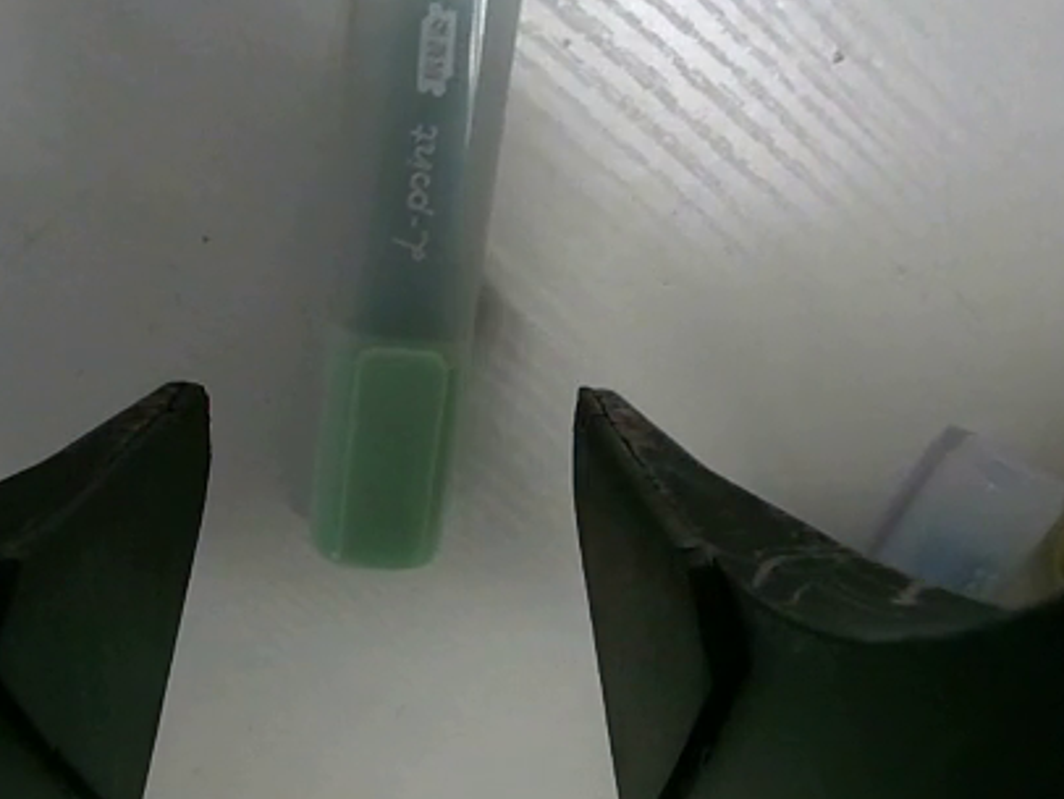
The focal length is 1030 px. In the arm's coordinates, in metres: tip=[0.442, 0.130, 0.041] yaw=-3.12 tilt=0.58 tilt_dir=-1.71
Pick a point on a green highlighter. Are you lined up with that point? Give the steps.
Green highlighter: pixel (418, 234)
Spot straight below the gripper: (380, 369)
Gap right in the picture ≈ 0.006 m
Gap up in the picture ≈ 0.022 m
Picture right, in the arm's axes = (cos(yaw), sin(yaw)) = (cos(-3.12), sin(-3.12)) = (-1.000, -0.022)
Picture up, in the arm's axes = (-sin(yaw), cos(yaw)) = (0.022, -1.000)
Move = gap right · picture right + gap up · picture up = 0.006 · (-1.000, -0.022) + 0.022 · (0.022, -1.000) = (-0.006, -0.022) m
New position = tip + move = (0.442, 0.130) + (-0.006, -0.022) = (0.436, 0.108) m
Distance to move = √((-0.006)² + (-0.022)²) = 0.023 m
Lined up (within 0.02 m)? 0.023 ≥ 0.02, so no
